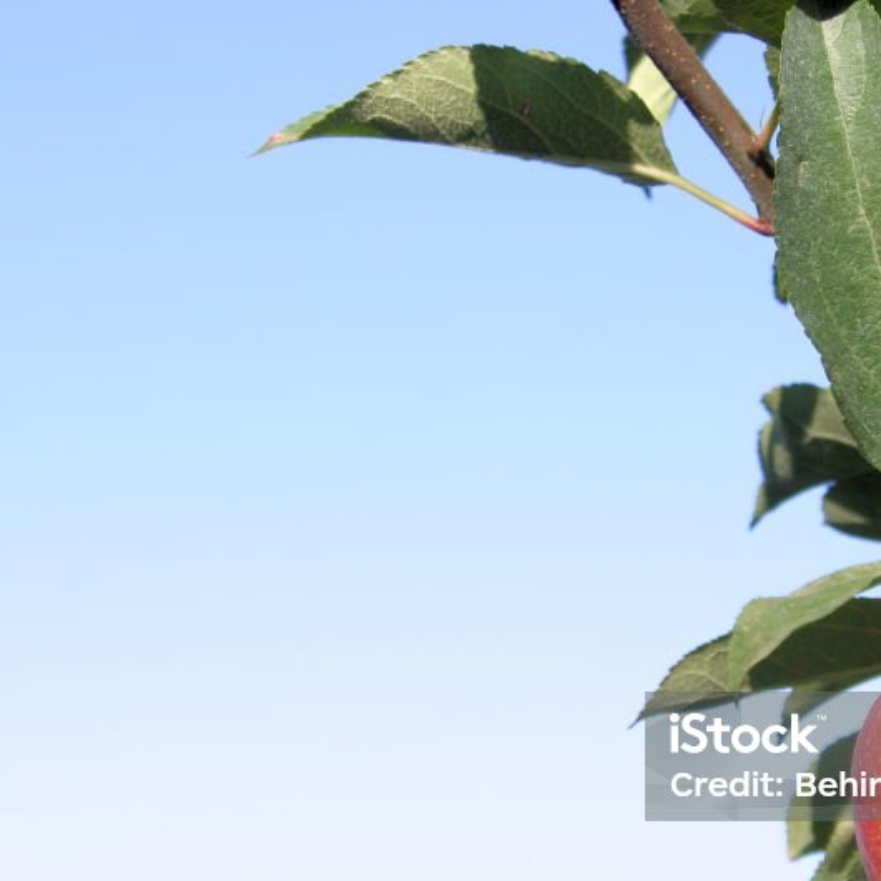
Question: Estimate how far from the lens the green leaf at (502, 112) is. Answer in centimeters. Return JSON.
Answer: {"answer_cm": 54.7}

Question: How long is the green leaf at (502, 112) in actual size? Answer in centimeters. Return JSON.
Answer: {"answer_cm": 8.2}

